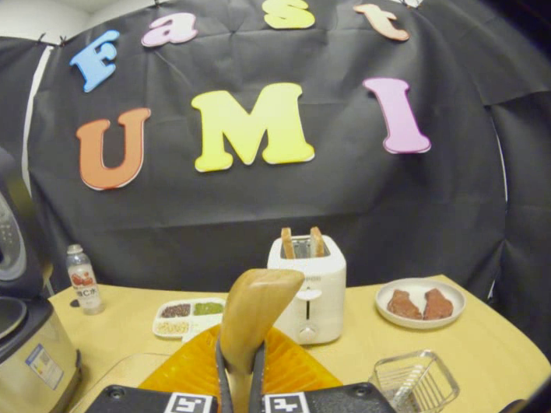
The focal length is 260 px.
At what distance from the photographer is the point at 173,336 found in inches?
14.36

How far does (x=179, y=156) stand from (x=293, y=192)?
1.181ft

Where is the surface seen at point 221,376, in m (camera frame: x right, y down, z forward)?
(-0.018, 0.076, 0.075)

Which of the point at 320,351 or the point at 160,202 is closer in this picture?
the point at 320,351

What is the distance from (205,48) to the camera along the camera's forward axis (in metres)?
0.702

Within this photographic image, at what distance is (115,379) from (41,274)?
0.687 ft

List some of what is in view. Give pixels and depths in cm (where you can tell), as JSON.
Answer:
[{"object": "chopstick holder", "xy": [415, 386]}, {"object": "wooden spoon", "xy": [256, 316], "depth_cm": 9.5}]

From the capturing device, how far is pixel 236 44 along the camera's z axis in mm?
710

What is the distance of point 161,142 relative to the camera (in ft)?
2.277

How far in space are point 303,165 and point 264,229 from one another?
0.760ft

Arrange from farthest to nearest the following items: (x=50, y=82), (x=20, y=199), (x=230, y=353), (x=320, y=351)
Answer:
(x=50, y=82) → (x=320, y=351) → (x=20, y=199) → (x=230, y=353)

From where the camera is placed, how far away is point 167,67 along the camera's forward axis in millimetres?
687

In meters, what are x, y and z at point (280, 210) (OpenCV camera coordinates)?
(0.015, 0.012, 0.697)

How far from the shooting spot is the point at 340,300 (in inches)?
13.85

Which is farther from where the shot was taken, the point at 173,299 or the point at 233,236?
the point at 233,236

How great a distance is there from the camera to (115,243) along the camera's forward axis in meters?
0.674

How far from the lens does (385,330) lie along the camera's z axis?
37.5cm

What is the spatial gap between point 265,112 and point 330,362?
719 millimetres
